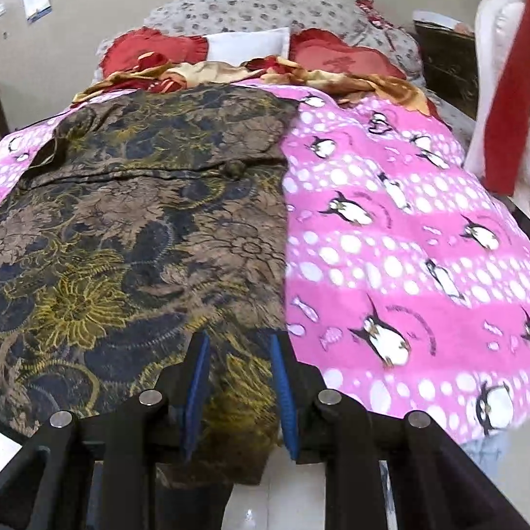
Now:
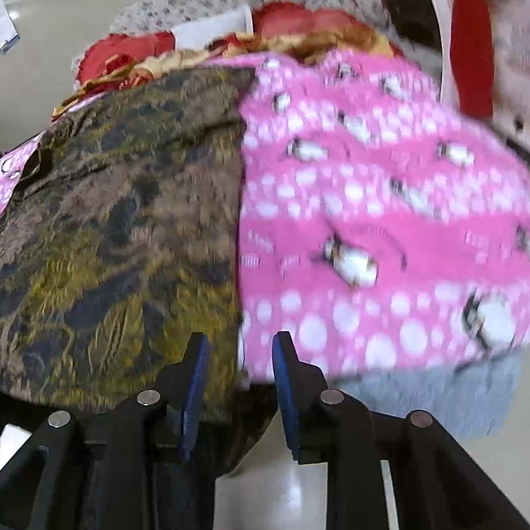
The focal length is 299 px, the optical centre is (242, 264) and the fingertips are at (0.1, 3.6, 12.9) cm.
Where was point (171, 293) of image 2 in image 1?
[220, 359]
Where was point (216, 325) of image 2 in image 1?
[266, 400]
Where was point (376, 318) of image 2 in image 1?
[405, 400]
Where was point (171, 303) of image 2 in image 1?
[221, 372]
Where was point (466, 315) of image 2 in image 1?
[478, 403]
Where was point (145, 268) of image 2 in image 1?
[186, 321]
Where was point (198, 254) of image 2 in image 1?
[246, 317]
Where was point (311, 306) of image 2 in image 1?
[351, 385]
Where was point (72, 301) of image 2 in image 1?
[93, 340]
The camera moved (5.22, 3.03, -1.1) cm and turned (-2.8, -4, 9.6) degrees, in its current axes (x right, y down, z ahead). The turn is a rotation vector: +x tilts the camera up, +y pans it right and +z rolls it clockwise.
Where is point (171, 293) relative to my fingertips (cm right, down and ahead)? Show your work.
In image 1: (220, 359)
Lens distortion: small
Without the rotation = (220, 359) rotated by (2.8, 4, -9.6) degrees = (256, 344)
Shift in x = 256 - 171 = 85 px
Pixels from centre = 256 - 242 = 14 px
Depth = (focal length × move right - pixels from centre × move ahead) / shift = (299 × 5.22 - 14 × (-1.1)) / 85 = (1560.78 - (-15.4)) / 85 = 1576.18 / 85 = 18.5 cm
Right of the camera = (x - centre x) × depth / focal length = (171 - 242) × 18.5 / 299 = -4.4 cm
Down from the camera = (y - centre y) × depth / focal length = (293 - 264) × 18.5 / 299 = 1.8 cm
From the fingertips = (right, down, depth) - fingertips = (-4.4, 1.8, 18.5) - (0.1, 3.6, 12.9) = (-4.5, -1.8, 5.6) cm
Would the fingertips close on that exact spot? no
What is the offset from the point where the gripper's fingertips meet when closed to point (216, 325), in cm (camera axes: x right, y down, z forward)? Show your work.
In image 1: (266, 400)
Lens distortion: noticeable, but triangulation still works here
Without the rotation = (266, 400) rotated by (2.8, 4, -9.6) degrees = (307, 377)
Shift in x = 307 - 216 = 91 px
Pixels from centre = 307 - 242 = 65 px
Depth = (focal length × move right - pixels from centre × move ahead) / shift = (299 × 5.22 - 65 × (-1.1)) / 91 = (1560.78 - (-71.5)) / 91 = 1632.28 / 91 = 17.9 cm
Right of the camera = (x - centre x) × depth / focal length = (216 - 242) × 17.9 / 299 = -1.6 cm
Down from the camera = (y - centre y) × depth / focal length = (325 - 264) × 17.9 / 299 = 3.7 cm
From the fingertips = (right, down, depth) - fingertips = (-1.6, 3.7, 17.9) - (0.1, 3.6, 12.9) = (-1.7, 0.1, 5.0) cm
Would the fingertips close on that exact spot? no
